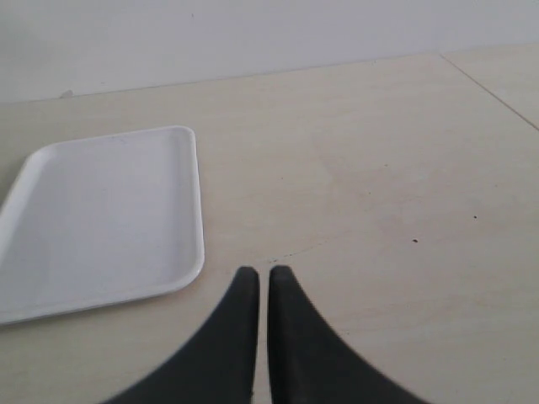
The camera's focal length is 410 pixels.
Seen from the camera, the tray seen at (100, 220) lies at a depth of 397mm.
The side offset from the fingertips to the tray seen at (100, 220) works out to 156mm left.
